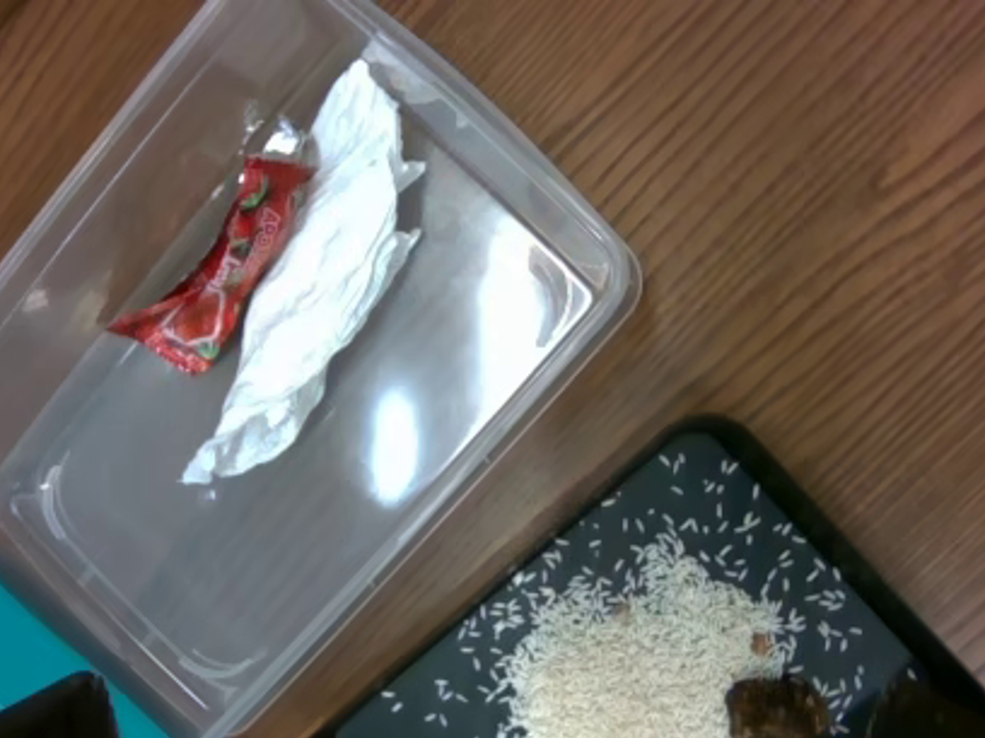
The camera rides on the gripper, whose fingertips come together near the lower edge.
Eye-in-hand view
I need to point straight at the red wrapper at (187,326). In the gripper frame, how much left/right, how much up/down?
left 14.6 centimetres, down 3.8 centimetres
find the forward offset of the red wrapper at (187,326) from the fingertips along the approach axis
28.7 centimetres
